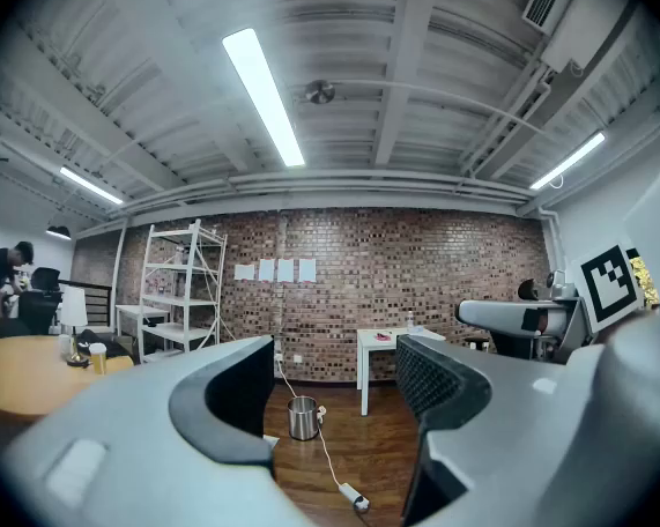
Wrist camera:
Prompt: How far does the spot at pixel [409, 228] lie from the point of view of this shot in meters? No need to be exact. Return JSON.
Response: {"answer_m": 2.2}

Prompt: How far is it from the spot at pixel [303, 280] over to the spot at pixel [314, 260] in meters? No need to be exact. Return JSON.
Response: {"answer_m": 0.3}

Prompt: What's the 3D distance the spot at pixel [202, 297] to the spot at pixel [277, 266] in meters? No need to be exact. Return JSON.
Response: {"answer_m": 1.3}

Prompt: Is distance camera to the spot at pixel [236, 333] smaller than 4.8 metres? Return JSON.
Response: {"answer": true}

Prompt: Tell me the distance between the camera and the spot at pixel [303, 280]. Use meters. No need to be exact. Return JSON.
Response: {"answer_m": 2.2}

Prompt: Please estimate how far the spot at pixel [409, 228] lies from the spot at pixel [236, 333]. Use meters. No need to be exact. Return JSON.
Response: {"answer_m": 2.7}

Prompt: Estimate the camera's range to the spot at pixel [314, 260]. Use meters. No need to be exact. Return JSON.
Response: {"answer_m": 2.2}

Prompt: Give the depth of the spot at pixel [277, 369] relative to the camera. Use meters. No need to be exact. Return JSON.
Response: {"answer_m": 2.0}

